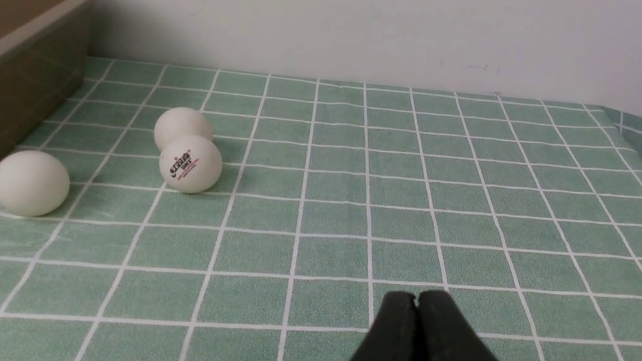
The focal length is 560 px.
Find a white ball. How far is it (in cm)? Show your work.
Position in the image: (31, 176)
Edge pixels: (30, 150), (30, 216)
Size in pixels = 216 - 150 = 66 px
Physical size ≈ 3.9 cm
Depth = focal length × physical size / size in pixels = 560 × 3.9 / 66 = 33.1 cm
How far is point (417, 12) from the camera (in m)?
0.532
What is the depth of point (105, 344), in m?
0.277
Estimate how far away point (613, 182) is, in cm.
47.4
